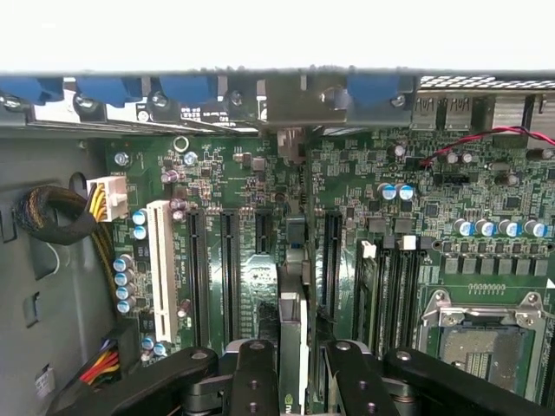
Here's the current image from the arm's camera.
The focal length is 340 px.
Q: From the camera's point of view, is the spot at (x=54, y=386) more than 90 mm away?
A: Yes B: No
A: A
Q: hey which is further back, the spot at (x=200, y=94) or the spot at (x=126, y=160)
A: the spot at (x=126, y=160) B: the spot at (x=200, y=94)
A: A
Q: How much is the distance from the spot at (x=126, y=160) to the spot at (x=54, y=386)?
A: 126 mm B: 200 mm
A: A
